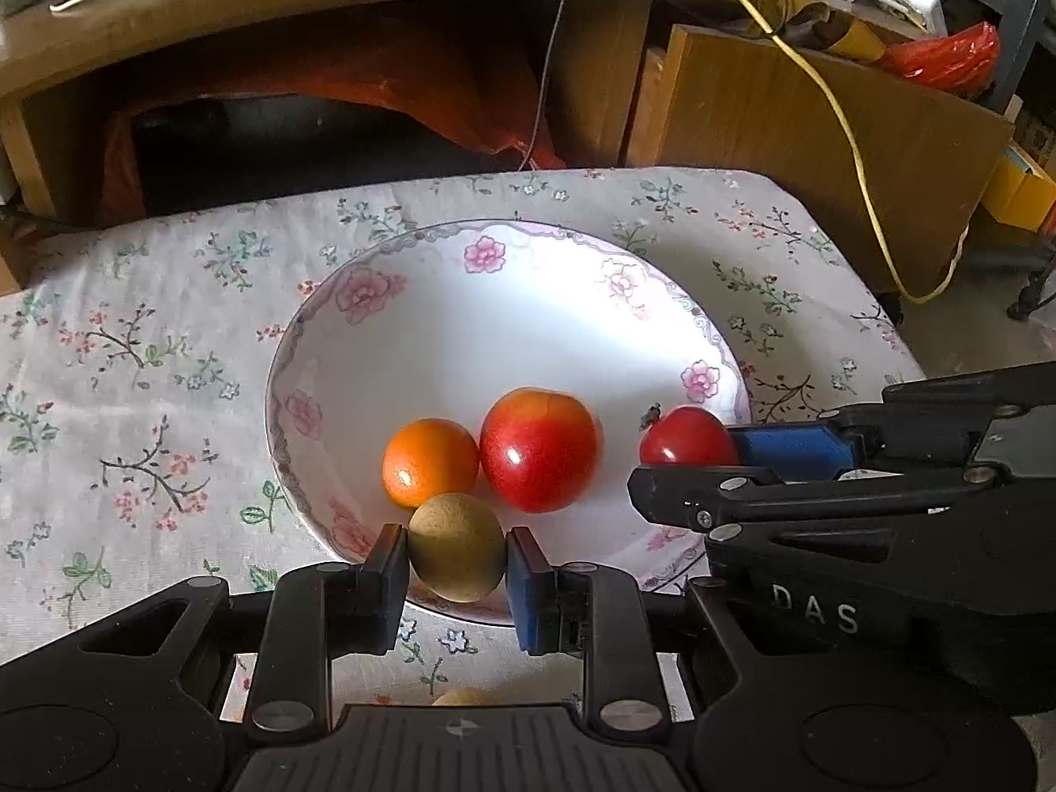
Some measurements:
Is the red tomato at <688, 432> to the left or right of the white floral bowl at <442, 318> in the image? right
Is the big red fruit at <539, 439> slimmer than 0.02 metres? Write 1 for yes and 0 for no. 0
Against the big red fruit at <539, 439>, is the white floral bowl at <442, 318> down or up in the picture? up
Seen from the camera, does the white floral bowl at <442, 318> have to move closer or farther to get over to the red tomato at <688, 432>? closer
